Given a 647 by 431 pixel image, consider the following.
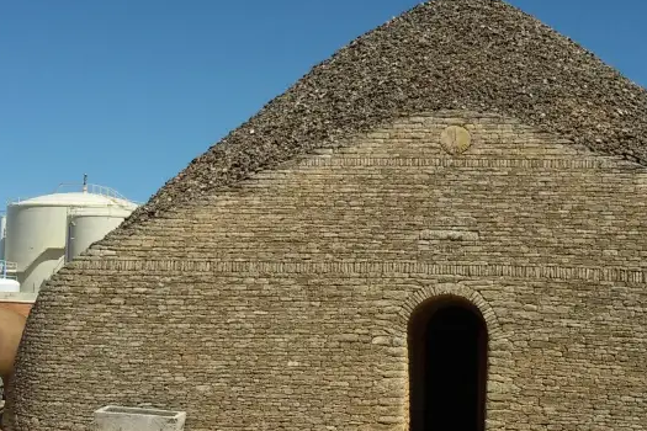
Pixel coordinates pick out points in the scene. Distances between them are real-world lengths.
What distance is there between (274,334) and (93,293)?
3219 mm

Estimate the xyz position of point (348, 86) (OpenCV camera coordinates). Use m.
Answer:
(0.46, -2.39, 16.86)

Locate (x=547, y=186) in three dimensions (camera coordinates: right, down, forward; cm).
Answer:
(344, -44, 1387)

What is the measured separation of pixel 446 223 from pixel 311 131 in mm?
3205

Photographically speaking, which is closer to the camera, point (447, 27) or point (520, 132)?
point (520, 132)

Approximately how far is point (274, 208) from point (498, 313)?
390cm

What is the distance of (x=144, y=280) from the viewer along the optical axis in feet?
48.1

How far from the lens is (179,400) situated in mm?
14084

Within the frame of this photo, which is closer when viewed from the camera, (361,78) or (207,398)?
(207,398)

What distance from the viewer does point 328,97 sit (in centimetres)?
1678

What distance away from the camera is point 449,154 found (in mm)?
14317

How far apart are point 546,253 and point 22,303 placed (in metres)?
20.0

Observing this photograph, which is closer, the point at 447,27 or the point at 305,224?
the point at 305,224

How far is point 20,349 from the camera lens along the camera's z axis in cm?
1578

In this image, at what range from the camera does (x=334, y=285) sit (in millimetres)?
13858

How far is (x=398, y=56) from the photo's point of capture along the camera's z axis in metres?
17.4

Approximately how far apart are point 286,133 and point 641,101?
6.62 meters

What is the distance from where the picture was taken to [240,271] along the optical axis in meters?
14.3

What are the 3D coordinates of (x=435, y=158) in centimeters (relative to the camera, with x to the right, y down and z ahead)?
(178, -91, 1432)

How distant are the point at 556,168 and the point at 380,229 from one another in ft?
9.44

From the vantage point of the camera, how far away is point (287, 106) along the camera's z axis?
17.3m
